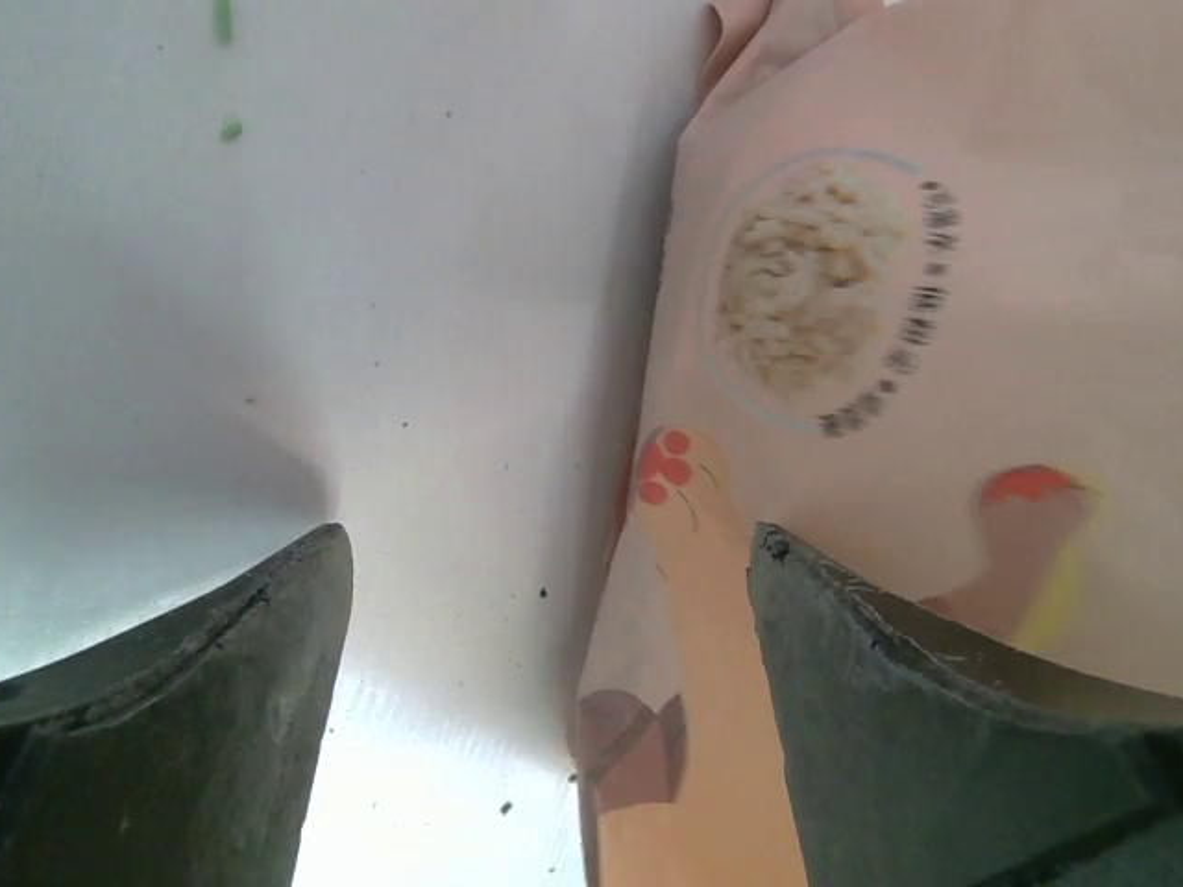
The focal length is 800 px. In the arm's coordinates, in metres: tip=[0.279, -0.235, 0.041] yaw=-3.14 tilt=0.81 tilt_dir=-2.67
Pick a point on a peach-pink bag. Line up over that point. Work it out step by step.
Peach-pink bag: pixel (991, 377)
Spot straight below the gripper: (444, 472)
Gap right in the picture ≈ 0.040 m
Gap up in the picture ≈ 0.040 m
Picture right, in the arm's axes = (cos(yaw), sin(yaw)) = (cos(-3.14), sin(-3.14)) = (-1.000, -0.002)
Picture up, in the arm's axes = (-sin(yaw), cos(yaw)) = (0.002, -1.000)
Move = gap right × picture right + gap up × picture up = 0.040 × (-1.000, -0.002) + 0.040 × (0.002, -1.000) = (-0.040, -0.040) m
New position = tip + move = (0.279, -0.235) + (-0.040, -0.040) = (0.239, -0.275) m
Length of the move = √((-0.040)² + (-0.040)²) = 0.057 m
Lined up to begin with (within 0.02 m)? 0.057 ≥ 0.02, so no
